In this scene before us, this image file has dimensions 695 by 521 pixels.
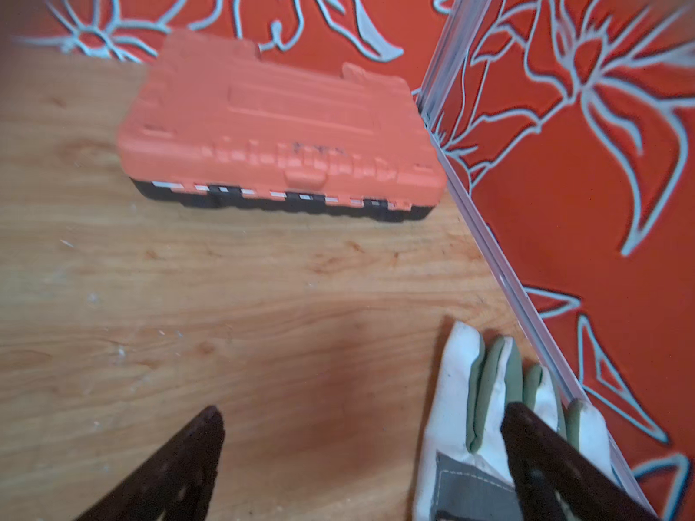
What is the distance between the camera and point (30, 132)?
26.6 centimetres

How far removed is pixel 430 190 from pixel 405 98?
0.453ft

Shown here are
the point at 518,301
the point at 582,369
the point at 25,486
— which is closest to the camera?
the point at 25,486

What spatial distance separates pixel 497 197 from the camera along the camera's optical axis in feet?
1.24

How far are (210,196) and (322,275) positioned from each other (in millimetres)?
109

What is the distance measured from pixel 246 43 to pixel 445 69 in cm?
30.4

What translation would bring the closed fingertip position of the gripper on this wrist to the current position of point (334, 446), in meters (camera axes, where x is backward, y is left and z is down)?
(-0.087, 0.014, 0.059)

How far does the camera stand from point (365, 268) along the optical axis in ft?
0.87

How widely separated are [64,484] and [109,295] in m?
0.10

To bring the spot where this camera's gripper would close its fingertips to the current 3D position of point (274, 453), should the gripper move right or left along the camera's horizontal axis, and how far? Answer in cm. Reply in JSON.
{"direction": "left", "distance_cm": 4.8}

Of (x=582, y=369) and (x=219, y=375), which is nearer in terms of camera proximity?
(x=219, y=375)

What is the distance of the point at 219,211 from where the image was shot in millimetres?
263

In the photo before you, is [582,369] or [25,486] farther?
[582,369]

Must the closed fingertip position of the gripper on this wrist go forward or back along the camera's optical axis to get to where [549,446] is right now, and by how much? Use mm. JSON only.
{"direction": "back", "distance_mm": 24}

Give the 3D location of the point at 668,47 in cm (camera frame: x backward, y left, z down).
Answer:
(-20.8, -24.9, -15.3)

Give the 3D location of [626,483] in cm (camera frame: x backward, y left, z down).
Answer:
(-24.7, -24.7, 18.3)

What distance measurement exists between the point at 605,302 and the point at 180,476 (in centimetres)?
34.1

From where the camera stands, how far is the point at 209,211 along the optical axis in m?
0.26

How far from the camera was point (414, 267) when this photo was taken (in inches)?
10.99

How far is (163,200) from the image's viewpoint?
0.841 ft

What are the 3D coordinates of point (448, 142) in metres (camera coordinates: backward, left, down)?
(-0.470, -0.167, -0.183)

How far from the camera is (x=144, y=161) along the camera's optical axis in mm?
218

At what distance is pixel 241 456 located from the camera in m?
0.17

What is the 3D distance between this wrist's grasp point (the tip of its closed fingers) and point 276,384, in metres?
0.12

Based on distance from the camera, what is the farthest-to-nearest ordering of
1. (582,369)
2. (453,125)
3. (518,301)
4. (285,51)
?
(453,125) → (285,51) → (518,301) → (582,369)

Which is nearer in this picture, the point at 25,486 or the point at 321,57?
the point at 25,486

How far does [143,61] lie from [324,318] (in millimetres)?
407
